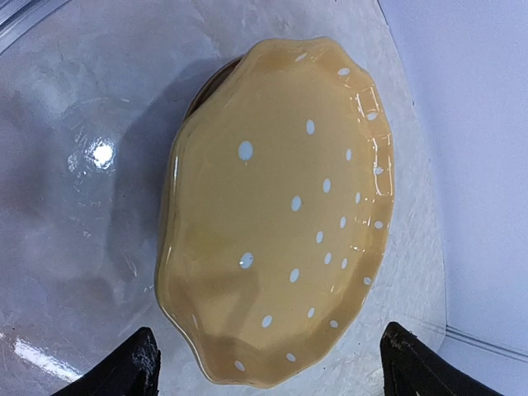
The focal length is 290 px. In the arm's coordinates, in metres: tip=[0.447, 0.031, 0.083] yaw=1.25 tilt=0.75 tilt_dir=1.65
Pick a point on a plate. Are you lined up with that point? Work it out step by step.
Plate: pixel (277, 201)
Going straight down, the gripper lands at: (211, 301)
Error right in the image ~ 0.042 m
Error up in the image ~ 0.039 m
Image right, in the arm's axes = (cos(yaw), sin(yaw)) = (cos(1.25), sin(1.25)) = (0.315, 0.949)
Image up, in the arm's axes = (-sin(yaw), cos(yaw)) = (-0.949, 0.315)
Move = error right * image right + error up * image up = 0.042 * (0.315, 0.949) + 0.039 * (-0.949, 0.315) = (-0.024, 0.052) m
New position = tip + move = (0.447, 0.031) + (-0.024, 0.052) = (0.423, 0.083) m
Distance to move = sqrt((-0.024)**2 + 0.052**2) = 0.057 m
Lined up (within 0.02 m)? 0.057 >= 0.02, so no
